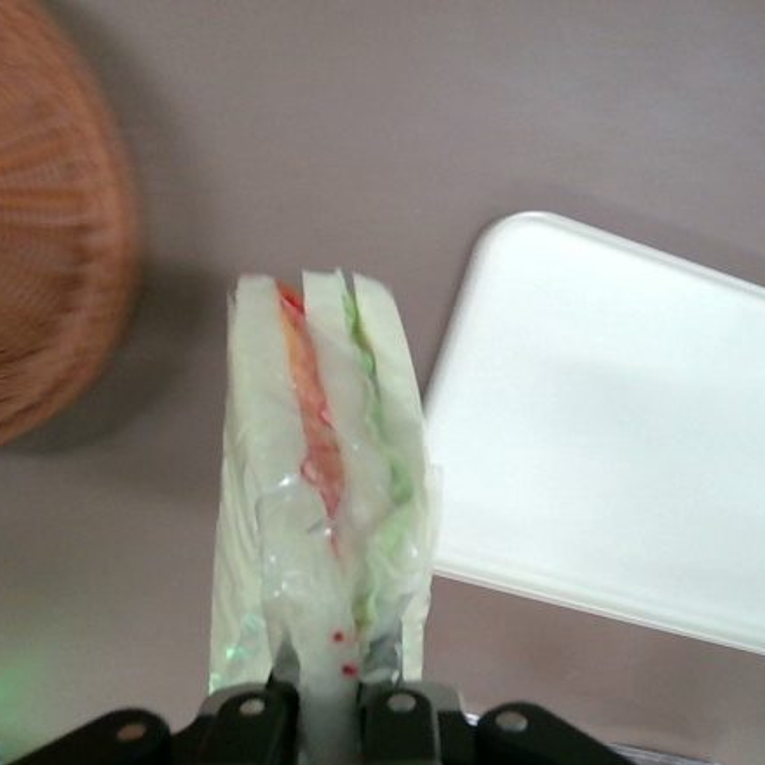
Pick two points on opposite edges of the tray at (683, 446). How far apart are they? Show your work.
Actual size ≈ 27.5 cm
Opposite edges: (625, 621), (744, 283)
Apparent size = √((744 - 625)² + (621 - 283)²) = 358 px
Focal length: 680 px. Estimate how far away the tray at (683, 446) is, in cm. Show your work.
Distance = focal length × actual size / apparent size = 680 × 27.5 / 358 = 52.2 cm
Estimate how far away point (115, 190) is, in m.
0.367
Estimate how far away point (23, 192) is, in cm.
40.1
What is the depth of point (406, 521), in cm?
14.1
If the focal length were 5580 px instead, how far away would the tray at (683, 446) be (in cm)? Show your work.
Distance = focal length × actual size / apparent size = 5580 × 27.5 / 358 = 428.6 cm
